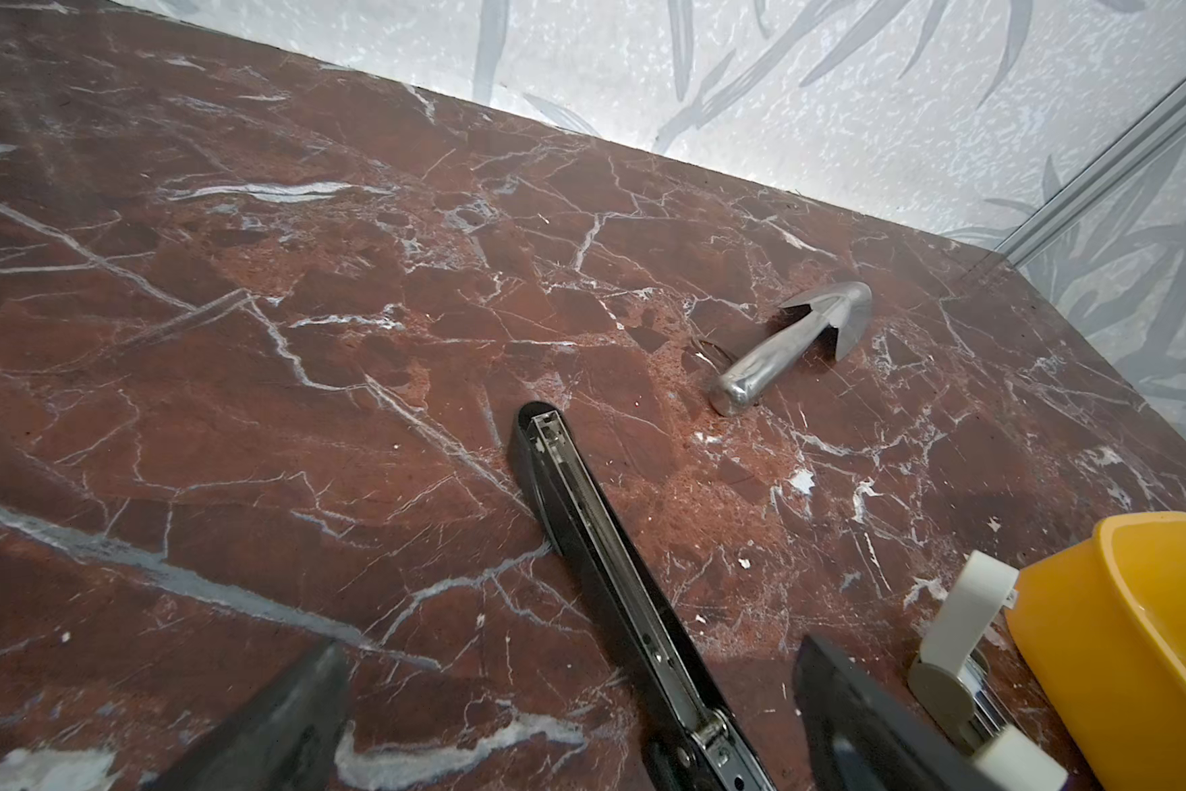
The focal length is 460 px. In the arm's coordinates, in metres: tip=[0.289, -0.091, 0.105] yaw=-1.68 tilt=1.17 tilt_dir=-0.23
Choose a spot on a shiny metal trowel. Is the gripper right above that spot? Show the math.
Shiny metal trowel: at (835, 308)
Spot straight below the gripper: (489, 727)
Error right in the image ≈ 0.243 m
Error up in the image ≈ 0.263 m
Image right, in the arm's axes = (cos(yaw), sin(yaw)) = (cos(-1.68), sin(-1.68)) = (-0.109, -0.994)
Image up, in the arm's axes = (-sin(yaw), cos(yaw)) = (0.994, -0.109)
Move = error right · image right + error up · image up = 0.243 · (-0.109, -0.994) + 0.263 · (0.994, -0.109) = (0.235, -0.270) m
New position = tip + move = (0.289, -0.091) + (0.235, -0.270) = (0.524, -0.361) m
Distance to move = √(0.235² + (-0.270)²) = 0.358 m
Lined up (within 0.02 m)? 0.358 ≥ 0.02, so no
